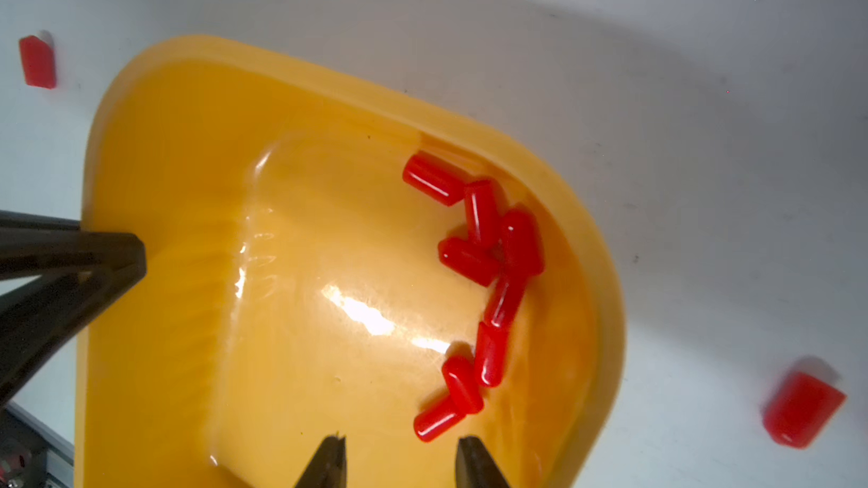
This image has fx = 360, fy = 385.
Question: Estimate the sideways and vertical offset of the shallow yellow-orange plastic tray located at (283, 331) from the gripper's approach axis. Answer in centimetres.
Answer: Left 5.5 cm, down 2.6 cm

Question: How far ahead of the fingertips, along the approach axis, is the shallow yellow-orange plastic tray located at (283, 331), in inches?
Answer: Roughly 3.3 in

